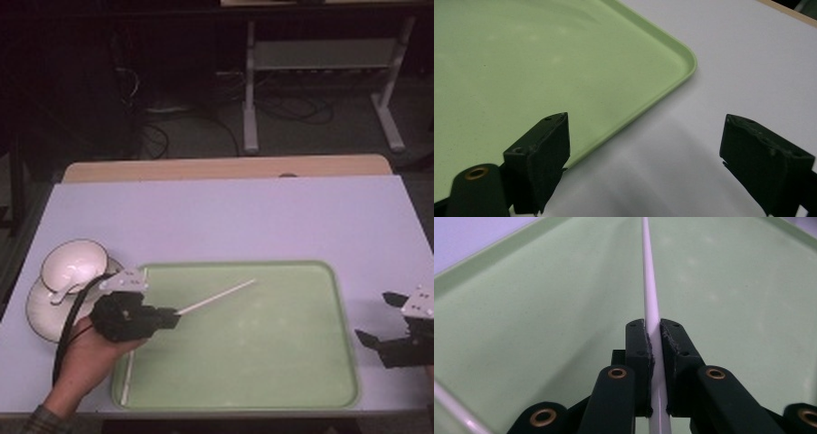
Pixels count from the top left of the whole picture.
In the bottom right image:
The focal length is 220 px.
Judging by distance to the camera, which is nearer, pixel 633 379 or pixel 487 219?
pixel 633 379

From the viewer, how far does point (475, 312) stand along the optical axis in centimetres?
15.2

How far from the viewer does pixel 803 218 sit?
12.06 inches

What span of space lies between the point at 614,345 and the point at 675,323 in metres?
0.068

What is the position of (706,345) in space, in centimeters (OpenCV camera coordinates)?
(6.3, 1.6, 17.3)

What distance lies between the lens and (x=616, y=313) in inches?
6.81

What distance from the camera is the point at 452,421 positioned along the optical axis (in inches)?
4.78

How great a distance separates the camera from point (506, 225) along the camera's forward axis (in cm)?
19.9

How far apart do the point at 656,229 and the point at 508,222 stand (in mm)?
140

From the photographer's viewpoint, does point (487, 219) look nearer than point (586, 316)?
No

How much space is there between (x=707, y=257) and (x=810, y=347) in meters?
0.125

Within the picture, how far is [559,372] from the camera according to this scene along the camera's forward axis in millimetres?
144

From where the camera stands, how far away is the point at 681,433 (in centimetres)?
13.4

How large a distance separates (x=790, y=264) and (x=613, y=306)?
0.716 ft

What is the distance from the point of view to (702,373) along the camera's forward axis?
7.0cm

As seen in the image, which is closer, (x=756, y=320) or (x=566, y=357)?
(x=566, y=357)

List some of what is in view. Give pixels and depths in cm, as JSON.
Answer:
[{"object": "tray floor", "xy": [542, 319], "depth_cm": 15.9}, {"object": "stick", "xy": [648, 278], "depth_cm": 13.9}]

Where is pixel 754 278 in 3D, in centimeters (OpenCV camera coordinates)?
(13.3, -4.9, 22.4)
